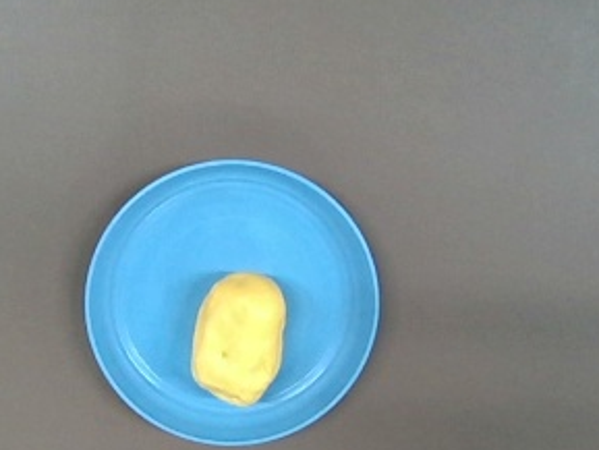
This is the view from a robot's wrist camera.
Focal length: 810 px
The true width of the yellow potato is 2.3 inches.
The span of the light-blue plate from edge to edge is 7.8 inches.
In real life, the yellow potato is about 3.3 inches long.
